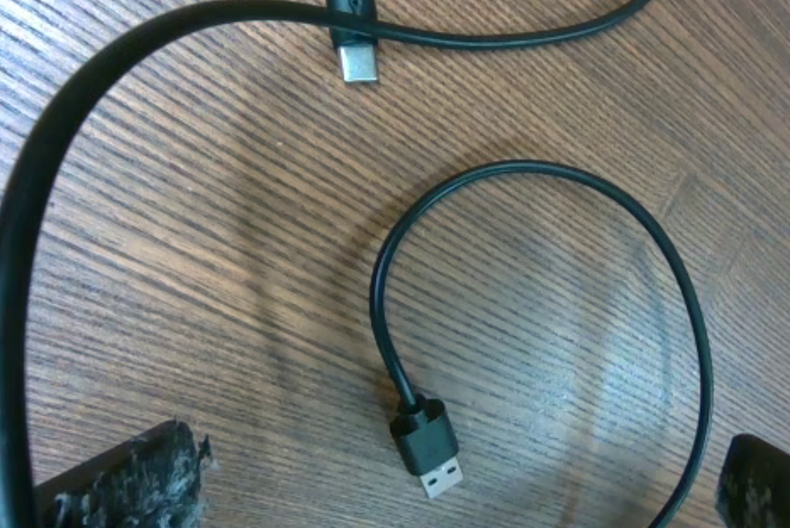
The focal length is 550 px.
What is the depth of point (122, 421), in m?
0.12
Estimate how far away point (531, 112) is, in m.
0.15
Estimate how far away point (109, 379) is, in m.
0.12
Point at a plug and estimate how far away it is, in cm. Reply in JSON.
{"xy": [422, 432], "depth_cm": 14.2}
